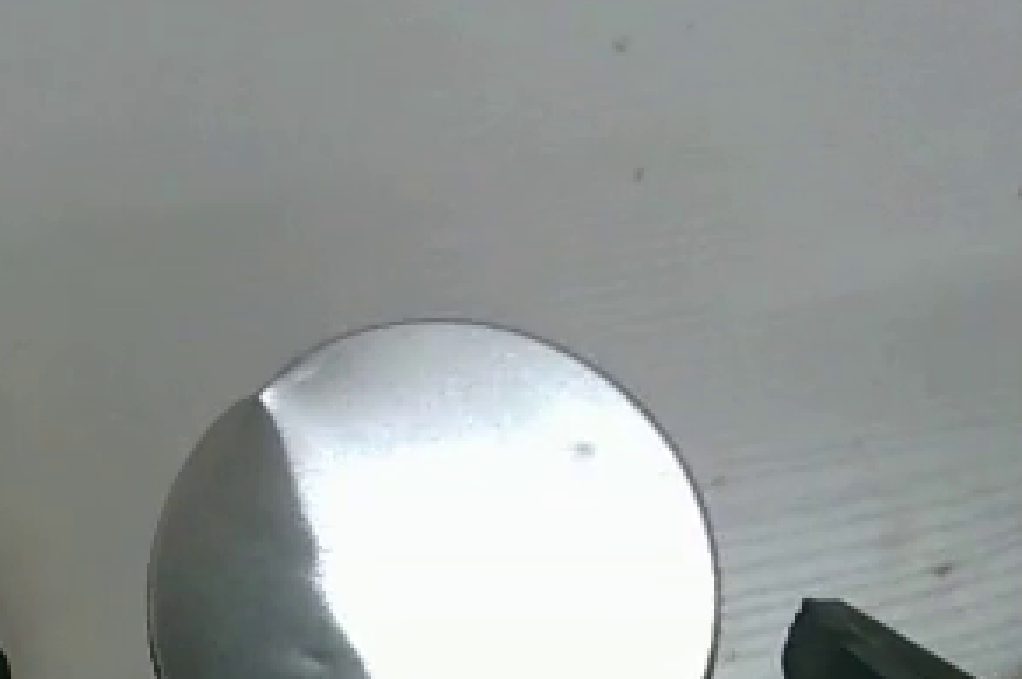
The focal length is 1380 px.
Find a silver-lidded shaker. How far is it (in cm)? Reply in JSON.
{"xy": [432, 596], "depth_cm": 13.7}
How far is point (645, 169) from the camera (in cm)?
30.9
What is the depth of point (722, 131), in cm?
31.1
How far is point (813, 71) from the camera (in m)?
0.314
